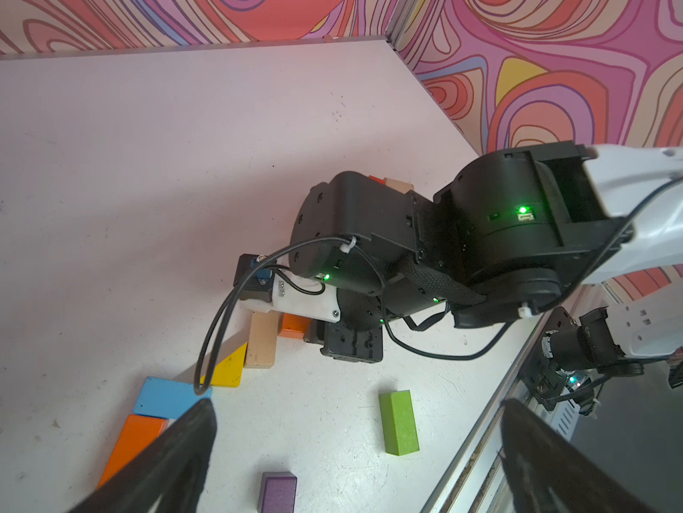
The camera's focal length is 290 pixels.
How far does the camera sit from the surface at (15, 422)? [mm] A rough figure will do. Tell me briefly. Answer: The camera sees the surface at (15, 422) at a depth of 255 mm.
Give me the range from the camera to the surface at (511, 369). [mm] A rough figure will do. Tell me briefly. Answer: The surface at (511, 369) appears at a camera distance of 458 mm.
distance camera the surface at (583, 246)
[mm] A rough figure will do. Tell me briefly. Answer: The estimated depth of the surface at (583, 246) from the camera is 136 mm.
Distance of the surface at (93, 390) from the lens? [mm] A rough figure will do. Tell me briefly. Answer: The camera is separated from the surface at (93, 390) by 278 mm.
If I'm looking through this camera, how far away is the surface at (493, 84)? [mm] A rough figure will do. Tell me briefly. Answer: The z-distance from the camera to the surface at (493, 84) is 663 mm.
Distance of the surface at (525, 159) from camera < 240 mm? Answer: yes
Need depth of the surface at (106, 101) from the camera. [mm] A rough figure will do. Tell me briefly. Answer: In this image, the depth of the surface at (106, 101) is roughly 398 mm.
